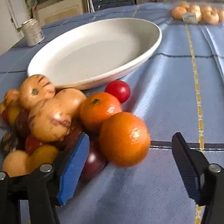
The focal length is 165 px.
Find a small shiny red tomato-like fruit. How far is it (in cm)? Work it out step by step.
Location: (118, 90)
Edges: (109, 83), (129, 97)
Apparent size = √((129 − 109)² + (97 − 83)²) = 24 px
Actual size ≈ 3.0 cm
Depth = focal length × actual size / apparent size = 165 × 3.0 / 24 = 20.6 cm
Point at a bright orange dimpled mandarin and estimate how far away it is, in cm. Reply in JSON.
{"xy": [125, 139], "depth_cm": 12.4}
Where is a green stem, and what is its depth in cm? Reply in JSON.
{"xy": [95, 101], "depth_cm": 16.3}
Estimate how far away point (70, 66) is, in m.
0.30
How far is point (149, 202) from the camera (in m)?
0.12
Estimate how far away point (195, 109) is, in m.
0.18
